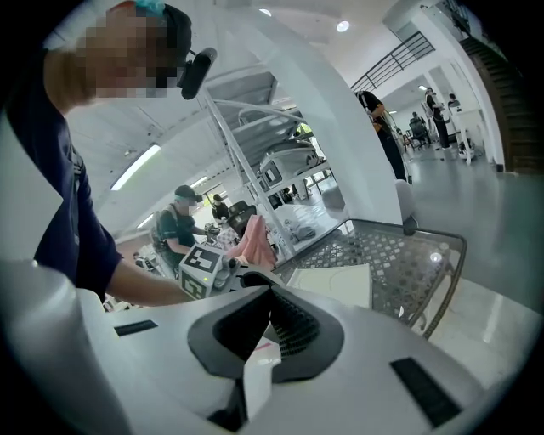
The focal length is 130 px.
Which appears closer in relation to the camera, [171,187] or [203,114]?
[203,114]

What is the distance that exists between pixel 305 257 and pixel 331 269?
11.02 inches

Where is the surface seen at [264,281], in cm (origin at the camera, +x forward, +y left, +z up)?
(23.3, 1.5, -12.3)

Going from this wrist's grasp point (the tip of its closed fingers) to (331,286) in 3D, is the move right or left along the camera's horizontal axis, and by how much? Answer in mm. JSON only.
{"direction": "right", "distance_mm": 166}

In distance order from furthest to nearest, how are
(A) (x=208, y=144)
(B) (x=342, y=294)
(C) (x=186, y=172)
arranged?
(C) (x=186, y=172) → (A) (x=208, y=144) → (B) (x=342, y=294)

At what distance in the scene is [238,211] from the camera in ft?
6.29

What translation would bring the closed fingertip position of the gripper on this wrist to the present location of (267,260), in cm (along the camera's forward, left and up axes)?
(121.6, 5.0, -39.6)

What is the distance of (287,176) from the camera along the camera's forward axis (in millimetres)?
739

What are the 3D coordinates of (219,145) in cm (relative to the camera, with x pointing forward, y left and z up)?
(293.4, 137.6, 188.8)

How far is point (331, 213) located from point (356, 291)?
867 millimetres

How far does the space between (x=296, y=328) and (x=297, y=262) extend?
587 mm

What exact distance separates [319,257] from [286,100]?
5439mm

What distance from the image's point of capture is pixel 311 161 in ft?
2.56

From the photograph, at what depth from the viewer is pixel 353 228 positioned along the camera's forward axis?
62.6 centimetres

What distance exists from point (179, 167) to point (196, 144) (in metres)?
0.85

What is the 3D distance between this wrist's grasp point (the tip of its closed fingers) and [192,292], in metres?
0.17

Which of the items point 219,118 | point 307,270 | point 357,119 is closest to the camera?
point 307,270

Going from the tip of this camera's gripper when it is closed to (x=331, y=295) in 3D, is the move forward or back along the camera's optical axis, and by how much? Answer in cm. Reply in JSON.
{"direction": "forward", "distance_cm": 17.7}

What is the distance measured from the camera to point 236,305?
0.252 ft

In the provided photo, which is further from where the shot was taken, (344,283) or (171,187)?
(171,187)

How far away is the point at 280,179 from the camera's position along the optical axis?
77.8 cm

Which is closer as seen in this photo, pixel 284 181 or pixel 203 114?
pixel 284 181

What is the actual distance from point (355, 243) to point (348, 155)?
41.5 cm

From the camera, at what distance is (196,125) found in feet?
5.47

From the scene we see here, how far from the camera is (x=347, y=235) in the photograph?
60.5 cm

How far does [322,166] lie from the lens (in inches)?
30.04

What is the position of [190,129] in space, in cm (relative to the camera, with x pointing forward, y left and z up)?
(166.6, 136.3, 147.9)
